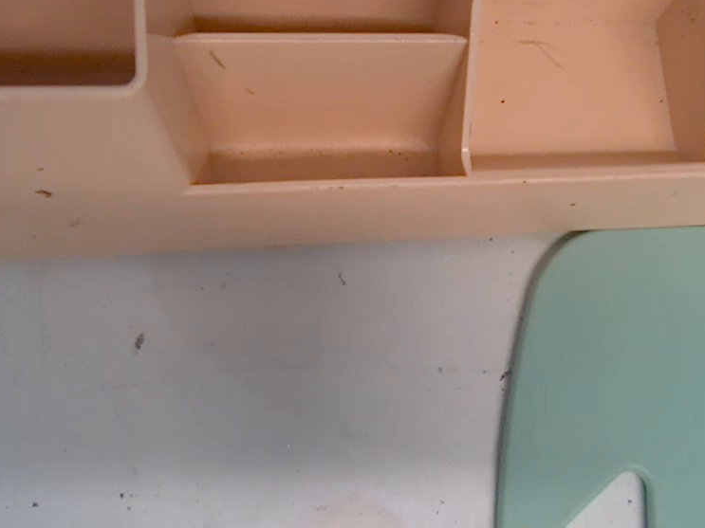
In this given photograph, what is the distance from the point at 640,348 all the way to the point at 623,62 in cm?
9.6

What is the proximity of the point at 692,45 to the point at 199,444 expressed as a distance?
20.3 cm

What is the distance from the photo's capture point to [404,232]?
0.222 m

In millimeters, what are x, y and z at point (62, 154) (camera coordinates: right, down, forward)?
(-67, -23, 166)

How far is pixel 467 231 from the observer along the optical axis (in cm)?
22.6

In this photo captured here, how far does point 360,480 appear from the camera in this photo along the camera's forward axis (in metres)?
0.212

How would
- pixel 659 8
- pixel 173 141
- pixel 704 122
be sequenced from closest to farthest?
pixel 173 141 → pixel 704 122 → pixel 659 8

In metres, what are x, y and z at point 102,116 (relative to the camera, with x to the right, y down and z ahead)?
(-0.053, -0.029, 0.151)

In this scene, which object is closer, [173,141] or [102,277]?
[173,141]

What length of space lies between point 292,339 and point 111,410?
6.2cm

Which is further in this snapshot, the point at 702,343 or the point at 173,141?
the point at 702,343

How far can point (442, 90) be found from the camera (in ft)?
0.646

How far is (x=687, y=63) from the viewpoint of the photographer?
207mm

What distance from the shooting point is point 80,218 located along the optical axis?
0.653 feet

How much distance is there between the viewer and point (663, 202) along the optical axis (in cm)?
21.1

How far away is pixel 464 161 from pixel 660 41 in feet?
0.303

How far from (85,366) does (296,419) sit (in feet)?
0.230

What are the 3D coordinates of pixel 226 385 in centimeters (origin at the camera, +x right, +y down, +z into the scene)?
(-4.1, 4.0, 21.9)

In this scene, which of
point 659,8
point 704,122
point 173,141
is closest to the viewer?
point 173,141

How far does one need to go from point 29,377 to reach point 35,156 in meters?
0.085

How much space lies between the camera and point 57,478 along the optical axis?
211 mm

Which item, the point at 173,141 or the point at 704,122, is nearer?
the point at 173,141

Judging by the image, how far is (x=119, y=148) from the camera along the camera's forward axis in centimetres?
16.4
